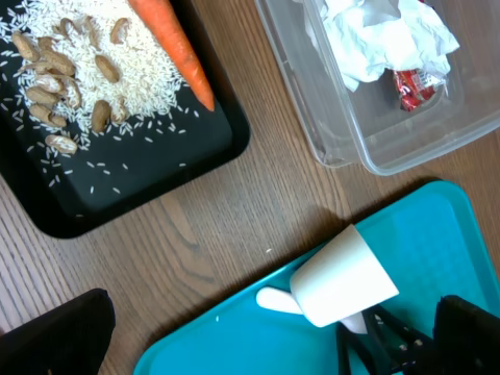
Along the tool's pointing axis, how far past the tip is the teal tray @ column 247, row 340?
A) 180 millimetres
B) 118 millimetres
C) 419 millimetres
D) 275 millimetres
A)
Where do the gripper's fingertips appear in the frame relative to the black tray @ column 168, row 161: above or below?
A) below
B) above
A)
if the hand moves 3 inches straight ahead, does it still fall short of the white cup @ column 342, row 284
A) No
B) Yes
B)
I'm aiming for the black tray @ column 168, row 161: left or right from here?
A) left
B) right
A)
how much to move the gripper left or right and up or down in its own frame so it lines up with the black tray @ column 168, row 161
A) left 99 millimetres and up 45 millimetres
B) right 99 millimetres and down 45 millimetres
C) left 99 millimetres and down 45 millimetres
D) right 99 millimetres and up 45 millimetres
C)
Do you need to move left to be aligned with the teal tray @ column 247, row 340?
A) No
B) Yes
B)
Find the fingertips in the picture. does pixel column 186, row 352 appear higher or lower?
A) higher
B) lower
B)
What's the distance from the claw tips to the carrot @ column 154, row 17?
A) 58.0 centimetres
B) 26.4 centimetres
B)
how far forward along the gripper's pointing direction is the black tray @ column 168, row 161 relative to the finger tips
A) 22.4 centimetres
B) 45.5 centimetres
A)
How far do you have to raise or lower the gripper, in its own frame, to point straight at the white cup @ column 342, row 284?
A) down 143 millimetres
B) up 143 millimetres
A)
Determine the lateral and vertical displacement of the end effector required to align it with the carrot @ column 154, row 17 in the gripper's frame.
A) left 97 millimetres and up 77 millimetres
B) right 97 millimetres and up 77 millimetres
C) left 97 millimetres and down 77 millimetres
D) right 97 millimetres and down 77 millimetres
A)
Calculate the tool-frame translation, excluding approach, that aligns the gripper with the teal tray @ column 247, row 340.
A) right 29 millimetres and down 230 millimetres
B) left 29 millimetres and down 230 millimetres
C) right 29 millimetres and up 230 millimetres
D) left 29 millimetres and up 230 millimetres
B)
